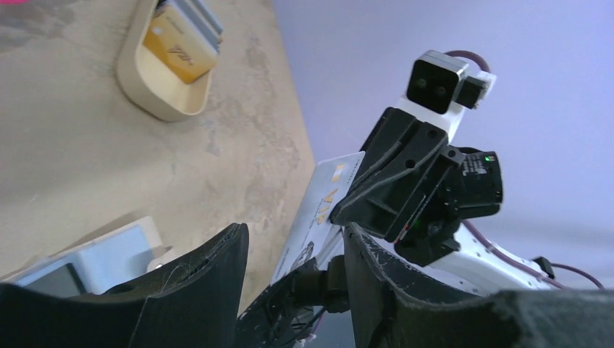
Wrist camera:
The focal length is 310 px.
Question: When adding a border on one side to centre the tan dish at pixel (156, 98), which side gets the border, right or left?
Answer: left

Question: If a spotlight crossed the photo starting at the left edge, would it light the yellow card at pixel (174, 45) before or after lighting the centre?
Answer: before

